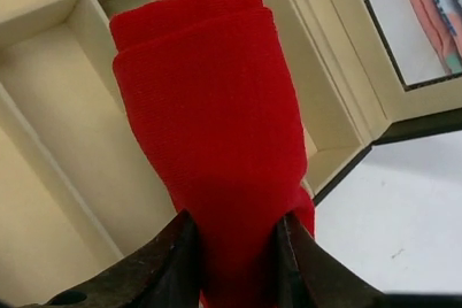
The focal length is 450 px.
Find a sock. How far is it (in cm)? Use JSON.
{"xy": [200, 66], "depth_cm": 11.0}
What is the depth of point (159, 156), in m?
0.12
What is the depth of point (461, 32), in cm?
43.5
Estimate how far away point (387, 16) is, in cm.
41.9
